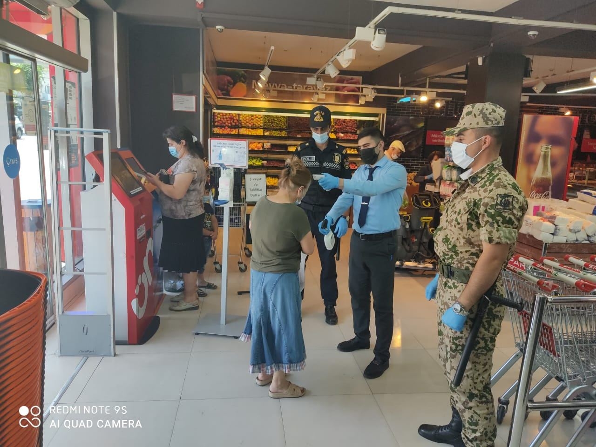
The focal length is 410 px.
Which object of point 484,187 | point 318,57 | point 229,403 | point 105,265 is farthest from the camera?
point 318,57

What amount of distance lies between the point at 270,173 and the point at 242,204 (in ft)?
14.4

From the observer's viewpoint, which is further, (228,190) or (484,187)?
(228,190)

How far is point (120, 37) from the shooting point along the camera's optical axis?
4.62 metres

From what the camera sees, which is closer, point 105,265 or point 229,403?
point 229,403

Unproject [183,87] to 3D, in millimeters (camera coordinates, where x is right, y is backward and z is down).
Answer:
(-1466, -5176, -1734)

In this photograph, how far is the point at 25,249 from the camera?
3.40 meters

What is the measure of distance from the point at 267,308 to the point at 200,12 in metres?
3.80

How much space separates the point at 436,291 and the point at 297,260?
0.82 m

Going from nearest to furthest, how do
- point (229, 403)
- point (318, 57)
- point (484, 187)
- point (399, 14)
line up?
point (484, 187) → point (229, 403) → point (399, 14) → point (318, 57)

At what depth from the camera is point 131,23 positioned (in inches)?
191

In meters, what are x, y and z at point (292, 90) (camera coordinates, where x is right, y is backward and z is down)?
(-0.13, -9.05, -2.98)

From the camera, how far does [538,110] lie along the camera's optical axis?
40.1 feet

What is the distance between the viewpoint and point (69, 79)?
13.6 ft

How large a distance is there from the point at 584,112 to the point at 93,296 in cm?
1458

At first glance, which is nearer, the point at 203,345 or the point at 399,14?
the point at 203,345

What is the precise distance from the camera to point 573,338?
1.88 meters

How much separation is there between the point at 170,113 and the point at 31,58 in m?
2.40

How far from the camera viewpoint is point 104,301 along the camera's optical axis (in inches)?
128

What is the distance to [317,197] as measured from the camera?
150 inches

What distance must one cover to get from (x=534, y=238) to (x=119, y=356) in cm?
390

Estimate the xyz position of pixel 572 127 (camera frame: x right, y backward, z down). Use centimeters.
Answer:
(375, -554, -131)

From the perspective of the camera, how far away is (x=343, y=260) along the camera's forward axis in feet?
20.3
